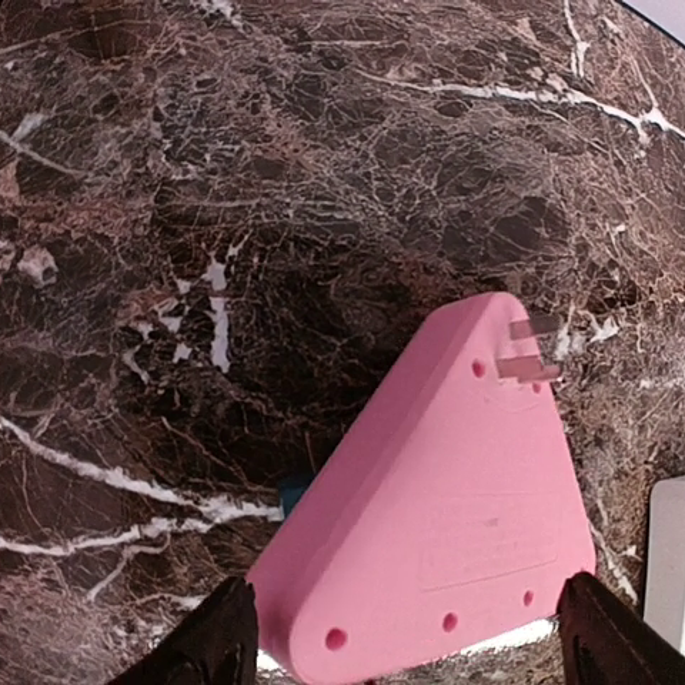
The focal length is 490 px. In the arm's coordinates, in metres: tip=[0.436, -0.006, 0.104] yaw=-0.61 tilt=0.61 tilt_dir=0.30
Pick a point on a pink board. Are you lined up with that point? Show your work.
Pink board: pixel (438, 534)
Going straight down, the gripper lands at: (384, 573)
Offset right in the picture ≈ 0.019 m
Offset up in the picture ≈ 0.005 m
Picture right, in the arm's axes = (cos(yaw), sin(yaw)) = (cos(-0.61), sin(-0.61)) = (0.820, -0.573)
Picture up, in the arm's axes = (-sin(yaw), cos(yaw)) = (0.573, 0.820)
Move = offset right × picture right + offset up × picture up = 0.019 × (0.820, -0.573) + 0.005 × (0.573, 0.820) = (0.018, -0.007) m
New position = tip + move = (0.436, -0.006) + (0.018, -0.007) = (0.454, -0.013) m
Distance to move = √(0.018² + (-0.007)²) = 0.019 m
Lined up (within 0.02 m)? 0.019 < 0.02, so yes
